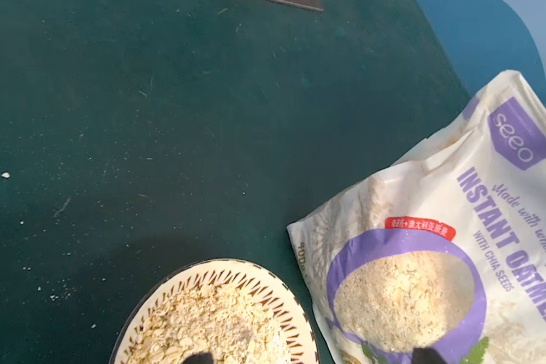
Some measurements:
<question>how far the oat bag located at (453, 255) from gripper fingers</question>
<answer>13.7 cm.</answer>
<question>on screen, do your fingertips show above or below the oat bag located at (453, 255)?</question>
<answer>Below.</answer>
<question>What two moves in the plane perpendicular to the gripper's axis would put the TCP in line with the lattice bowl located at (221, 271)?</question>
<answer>Left by 5.5 cm and down by 7.1 cm.</answer>
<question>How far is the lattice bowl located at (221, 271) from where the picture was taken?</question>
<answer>21.6 cm.</answer>
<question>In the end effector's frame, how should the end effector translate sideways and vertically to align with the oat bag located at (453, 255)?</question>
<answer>Right by 7.9 cm and down by 5.6 cm.</answer>
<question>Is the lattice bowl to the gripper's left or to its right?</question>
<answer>Left.</answer>
